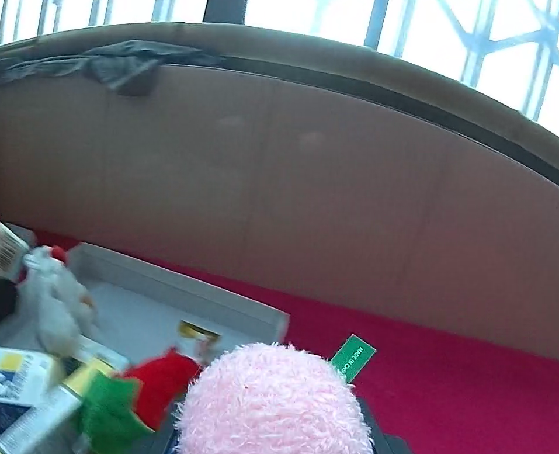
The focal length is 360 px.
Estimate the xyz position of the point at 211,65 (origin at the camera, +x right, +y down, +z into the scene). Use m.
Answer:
(-0.072, -0.185, 0.370)

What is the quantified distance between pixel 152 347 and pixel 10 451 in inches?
6.98

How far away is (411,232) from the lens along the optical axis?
39.7 cm

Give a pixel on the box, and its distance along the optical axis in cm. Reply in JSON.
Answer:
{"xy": [179, 295], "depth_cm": 35.6}

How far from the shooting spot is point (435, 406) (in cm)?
30.7

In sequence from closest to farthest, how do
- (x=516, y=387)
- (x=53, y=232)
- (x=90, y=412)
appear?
1. (x=90, y=412)
2. (x=516, y=387)
3. (x=53, y=232)

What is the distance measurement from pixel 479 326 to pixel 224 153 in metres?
0.398

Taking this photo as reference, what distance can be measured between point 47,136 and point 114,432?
0.397 metres

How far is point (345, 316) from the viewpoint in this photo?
0.419 m

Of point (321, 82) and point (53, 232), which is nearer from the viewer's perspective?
point (321, 82)

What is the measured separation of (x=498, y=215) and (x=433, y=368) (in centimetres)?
19.9

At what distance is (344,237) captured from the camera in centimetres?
40.8

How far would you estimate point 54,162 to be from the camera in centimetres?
40.6

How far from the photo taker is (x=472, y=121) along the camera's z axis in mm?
379

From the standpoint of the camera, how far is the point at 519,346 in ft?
1.415

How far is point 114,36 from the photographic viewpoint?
1.184ft

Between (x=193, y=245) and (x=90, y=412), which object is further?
(x=193, y=245)

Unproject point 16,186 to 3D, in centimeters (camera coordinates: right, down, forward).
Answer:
(-37.7, -8.3, 42.3)
